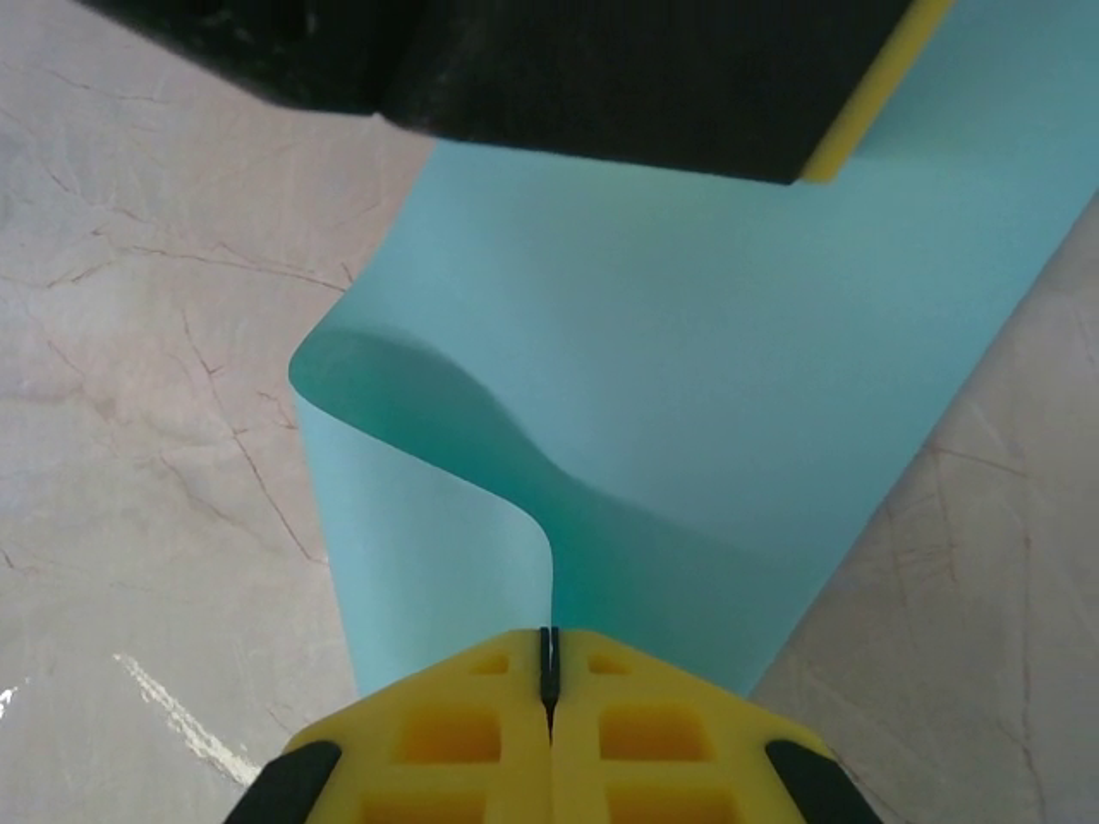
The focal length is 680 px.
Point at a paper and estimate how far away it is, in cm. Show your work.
Position in the image: (658, 381)
Edge pixels: (319, 492), (1019, 299)
Span in pixels = √((1019 − 319)² + (492 − 299)²) = 726 px
Physical span ≈ 10.6 cm
Depth = focal length × physical span / span in pixels = 680 × 10.6 / 726 = 9.9 cm
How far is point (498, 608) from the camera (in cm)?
9.5
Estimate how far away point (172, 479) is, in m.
0.143
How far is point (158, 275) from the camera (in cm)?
14.7
